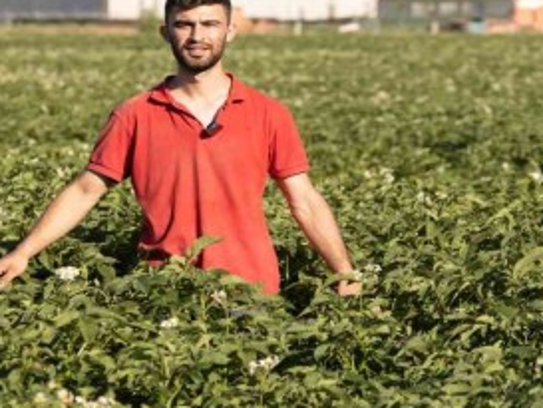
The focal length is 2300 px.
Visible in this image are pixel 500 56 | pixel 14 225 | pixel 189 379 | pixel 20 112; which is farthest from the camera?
pixel 500 56

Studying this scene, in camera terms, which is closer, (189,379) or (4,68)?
(189,379)

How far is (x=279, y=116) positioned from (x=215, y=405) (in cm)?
283

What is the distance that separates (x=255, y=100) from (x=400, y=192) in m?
4.55

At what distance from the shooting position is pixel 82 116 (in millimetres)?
28820

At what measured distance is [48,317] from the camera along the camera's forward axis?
29.1 ft

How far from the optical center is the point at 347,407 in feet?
26.5

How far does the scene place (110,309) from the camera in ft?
30.3

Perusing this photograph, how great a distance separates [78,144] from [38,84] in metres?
15.5

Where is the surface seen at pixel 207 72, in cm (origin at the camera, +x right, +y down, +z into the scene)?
(-29, -60, 1041)

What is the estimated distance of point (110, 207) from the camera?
45.8 ft

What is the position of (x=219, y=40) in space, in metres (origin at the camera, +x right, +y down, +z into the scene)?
(-0.23, -0.73, 10.26)

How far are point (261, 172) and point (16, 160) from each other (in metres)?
7.61

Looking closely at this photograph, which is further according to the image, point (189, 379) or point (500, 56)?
point (500, 56)

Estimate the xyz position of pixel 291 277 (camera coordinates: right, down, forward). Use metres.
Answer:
(0.10, 0.37, 11.68)

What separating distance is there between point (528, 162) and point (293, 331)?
47.3ft

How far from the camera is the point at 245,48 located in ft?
225

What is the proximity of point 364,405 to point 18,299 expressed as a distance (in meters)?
2.00

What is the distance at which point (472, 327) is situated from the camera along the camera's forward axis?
9279 mm

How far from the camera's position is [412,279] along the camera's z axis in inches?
402

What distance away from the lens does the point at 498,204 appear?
45.0 ft

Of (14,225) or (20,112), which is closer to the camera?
(14,225)

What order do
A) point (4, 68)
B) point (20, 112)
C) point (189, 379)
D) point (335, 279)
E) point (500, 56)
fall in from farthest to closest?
1. point (500, 56)
2. point (4, 68)
3. point (20, 112)
4. point (335, 279)
5. point (189, 379)
